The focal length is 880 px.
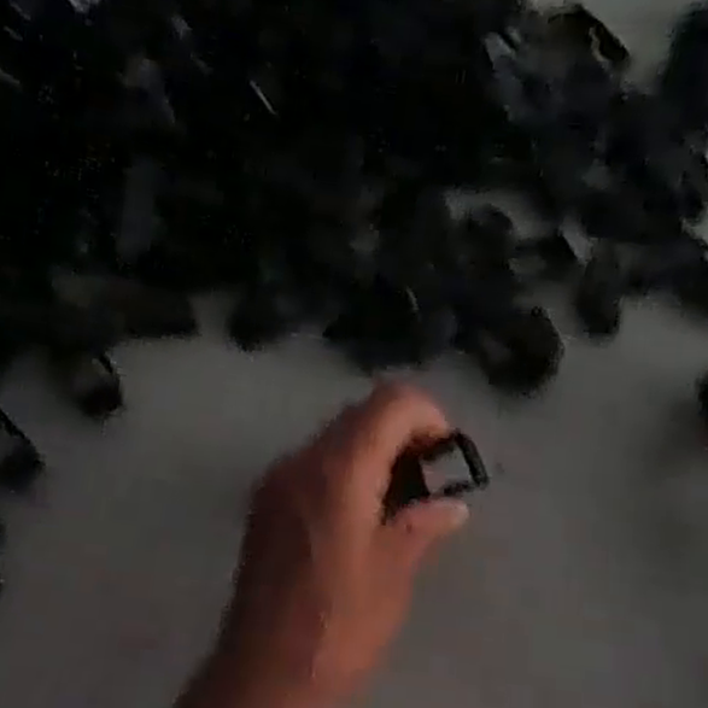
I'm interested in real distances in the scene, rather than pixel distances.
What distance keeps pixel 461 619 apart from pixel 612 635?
0.227 feet

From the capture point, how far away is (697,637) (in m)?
0.396

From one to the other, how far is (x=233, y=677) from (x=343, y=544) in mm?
62

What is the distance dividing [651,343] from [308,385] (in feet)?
0.550

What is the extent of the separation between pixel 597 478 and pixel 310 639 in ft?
0.600

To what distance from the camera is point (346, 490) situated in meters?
0.304

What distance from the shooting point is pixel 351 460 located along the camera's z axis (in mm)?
308

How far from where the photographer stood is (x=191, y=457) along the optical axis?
412 mm

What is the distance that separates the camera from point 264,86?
0.437 meters

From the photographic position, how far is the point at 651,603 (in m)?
0.403

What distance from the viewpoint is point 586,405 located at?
1.389 ft

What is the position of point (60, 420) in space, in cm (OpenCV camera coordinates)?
(-13.4, 3.1, 39.9)

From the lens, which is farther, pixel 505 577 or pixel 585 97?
pixel 585 97

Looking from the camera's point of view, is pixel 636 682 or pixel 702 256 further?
pixel 702 256

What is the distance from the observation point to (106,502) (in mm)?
400

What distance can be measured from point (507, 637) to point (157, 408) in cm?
19.7

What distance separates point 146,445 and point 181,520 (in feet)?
0.127

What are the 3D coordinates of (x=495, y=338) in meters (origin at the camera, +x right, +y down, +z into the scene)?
(0.069, -0.007, 0.435)

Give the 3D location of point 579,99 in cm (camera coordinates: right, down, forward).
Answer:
(12.4, -14.0, 49.1)

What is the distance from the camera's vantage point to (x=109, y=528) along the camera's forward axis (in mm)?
398
